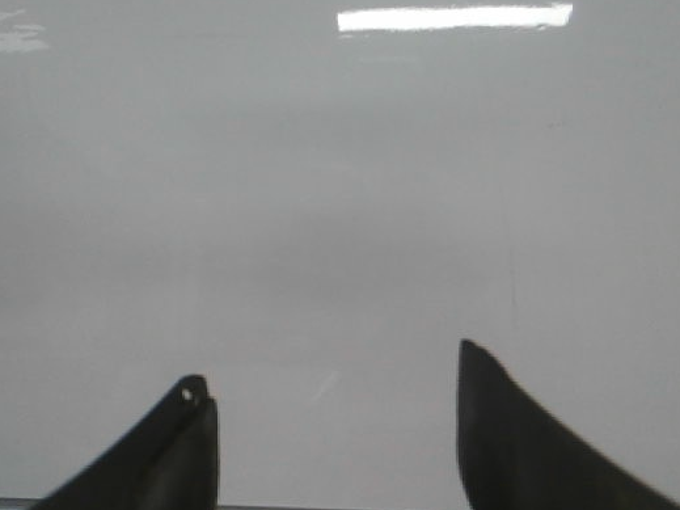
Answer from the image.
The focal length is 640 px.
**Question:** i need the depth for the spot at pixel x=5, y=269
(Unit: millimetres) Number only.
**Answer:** 396

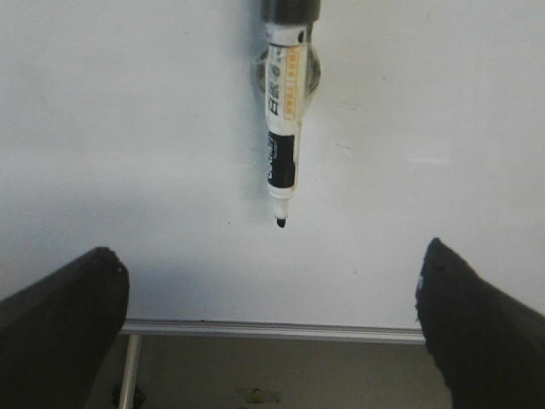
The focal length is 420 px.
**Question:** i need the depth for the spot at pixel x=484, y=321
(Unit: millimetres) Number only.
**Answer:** 77

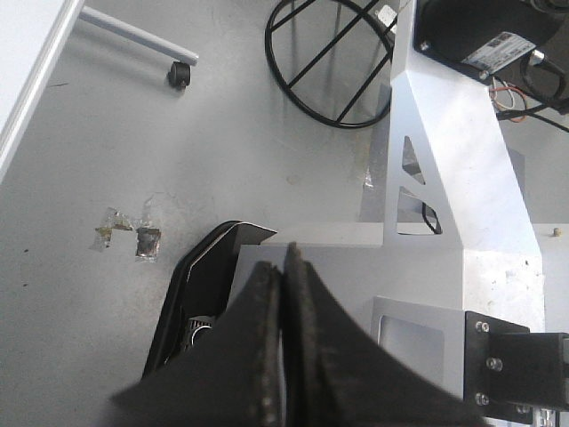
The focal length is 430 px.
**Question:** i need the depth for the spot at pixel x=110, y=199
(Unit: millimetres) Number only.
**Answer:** 981

